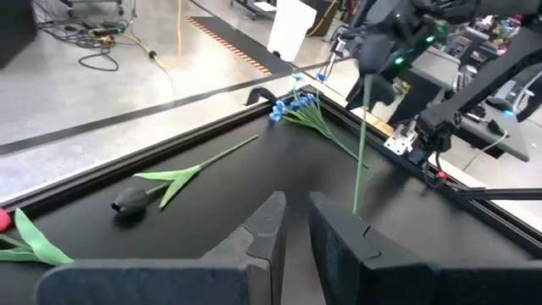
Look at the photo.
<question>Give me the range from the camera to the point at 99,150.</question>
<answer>approx. 1.558 m</answer>
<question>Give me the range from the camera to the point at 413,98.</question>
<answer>approx. 0.983 m</answer>
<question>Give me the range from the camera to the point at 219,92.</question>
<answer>approx. 2.383 m</answer>
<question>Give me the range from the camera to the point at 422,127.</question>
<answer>approx. 0.669 m</answer>
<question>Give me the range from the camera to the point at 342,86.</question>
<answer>approx. 3.126 m</answer>
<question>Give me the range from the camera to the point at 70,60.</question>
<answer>approx. 2.108 m</answer>
